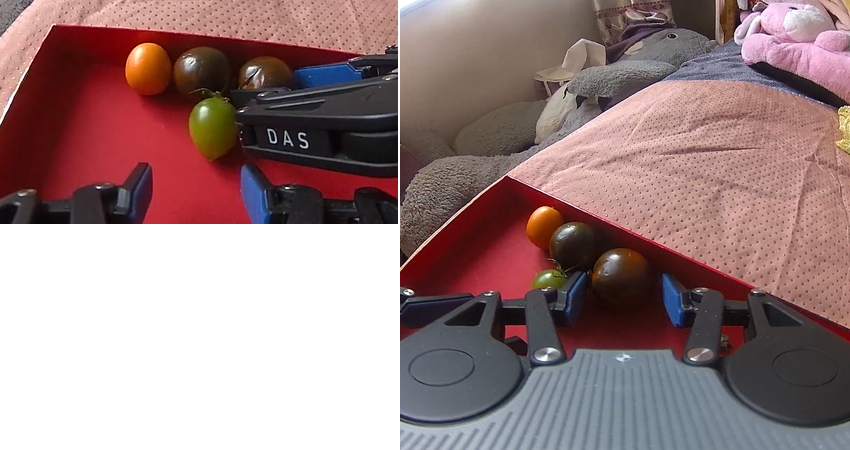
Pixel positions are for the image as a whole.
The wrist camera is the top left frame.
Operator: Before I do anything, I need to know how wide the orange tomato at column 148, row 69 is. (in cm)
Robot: 3.0 centimeters
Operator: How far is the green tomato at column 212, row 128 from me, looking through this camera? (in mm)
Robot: 190 millimeters
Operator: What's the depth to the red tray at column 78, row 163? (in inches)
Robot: 7.7 inches
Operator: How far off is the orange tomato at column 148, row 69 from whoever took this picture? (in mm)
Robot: 215 millimeters
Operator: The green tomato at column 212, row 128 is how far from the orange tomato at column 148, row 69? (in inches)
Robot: 2.2 inches
